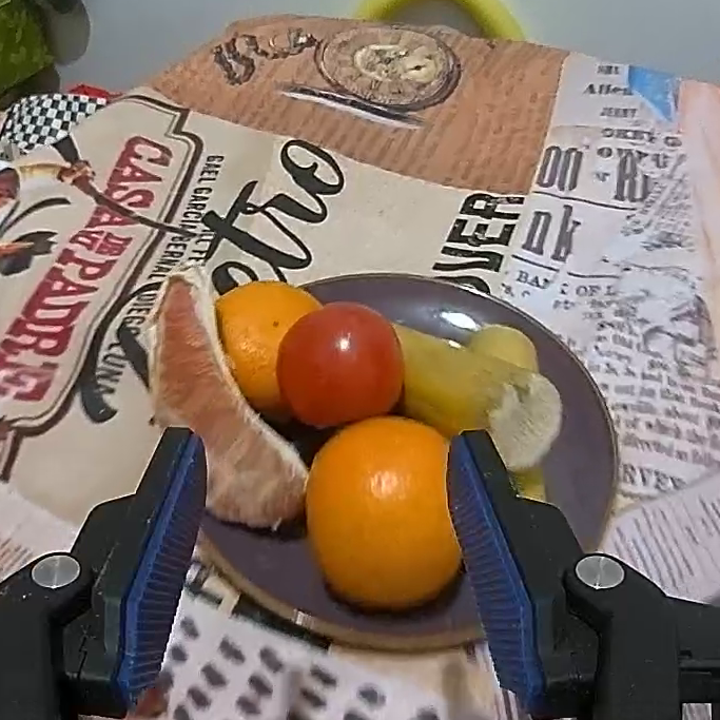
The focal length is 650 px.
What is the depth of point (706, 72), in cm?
111.1
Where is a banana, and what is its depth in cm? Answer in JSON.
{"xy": [468, 384], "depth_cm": 22.4}
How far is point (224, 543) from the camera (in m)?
0.231
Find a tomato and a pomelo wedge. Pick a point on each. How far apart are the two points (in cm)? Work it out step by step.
Tomato: at (342, 365), depth: about 22.7 cm
Pomelo wedge: at (226, 405), depth: about 24.1 cm
Offset in the image plane: about 4.6 cm
Depth offset = 24.1 - 22.7 = 1.4 cm
Distance = sqrt(offset in the image plane^2 + depth offset^2) = sqrt(4.6^2 + 1.4^2) = 4.8 cm
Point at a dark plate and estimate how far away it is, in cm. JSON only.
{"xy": [584, 426], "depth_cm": 27.4}
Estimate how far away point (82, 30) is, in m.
1.530
